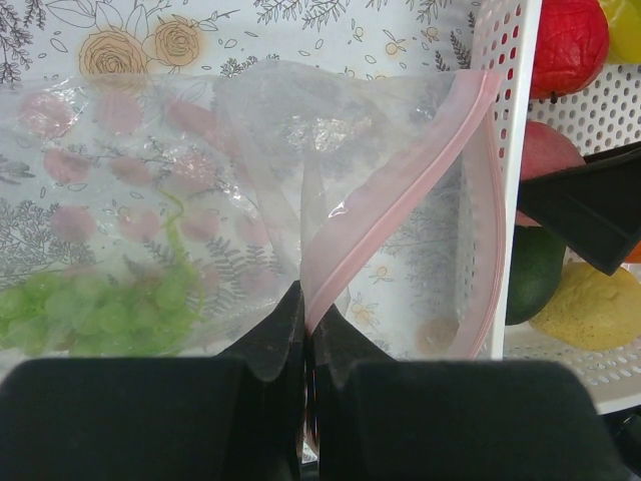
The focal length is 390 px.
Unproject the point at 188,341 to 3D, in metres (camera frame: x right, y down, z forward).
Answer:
(-0.093, 0.073, 0.295)

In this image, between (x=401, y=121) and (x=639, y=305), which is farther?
(x=639, y=305)

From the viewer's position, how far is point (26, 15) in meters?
0.225

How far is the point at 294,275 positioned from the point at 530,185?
0.563ft

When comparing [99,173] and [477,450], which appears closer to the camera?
[477,450]

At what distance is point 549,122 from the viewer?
12.72 inches

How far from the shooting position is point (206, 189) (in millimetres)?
274

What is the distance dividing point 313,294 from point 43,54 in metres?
0.233

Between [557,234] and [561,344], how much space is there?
17.8cm

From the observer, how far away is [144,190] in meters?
0.264

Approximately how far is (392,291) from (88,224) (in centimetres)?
23.4

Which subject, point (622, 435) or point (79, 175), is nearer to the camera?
point (79, 175)

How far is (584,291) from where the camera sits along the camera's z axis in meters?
0.308

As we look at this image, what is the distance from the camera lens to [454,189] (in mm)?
319

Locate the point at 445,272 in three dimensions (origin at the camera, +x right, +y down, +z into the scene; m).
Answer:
(0.115, 0.024, 0.339)

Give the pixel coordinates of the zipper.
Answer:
(400, 190)

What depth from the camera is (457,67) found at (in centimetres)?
29.4

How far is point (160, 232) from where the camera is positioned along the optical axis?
27.4 centimetres
